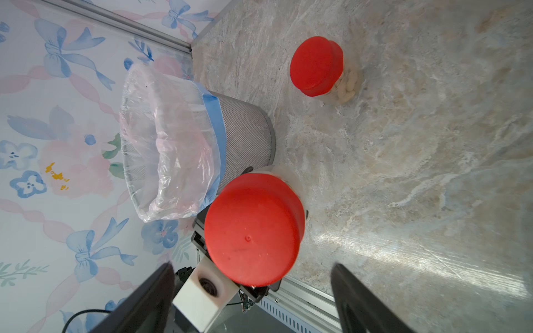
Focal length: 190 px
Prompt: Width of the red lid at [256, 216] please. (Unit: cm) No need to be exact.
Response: About 6 cm

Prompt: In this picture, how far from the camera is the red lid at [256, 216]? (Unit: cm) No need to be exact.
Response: About 11 cm

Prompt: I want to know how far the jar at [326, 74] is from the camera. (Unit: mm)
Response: About 248 mm

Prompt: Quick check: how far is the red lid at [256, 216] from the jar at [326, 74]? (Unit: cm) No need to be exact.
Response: About 22 cm

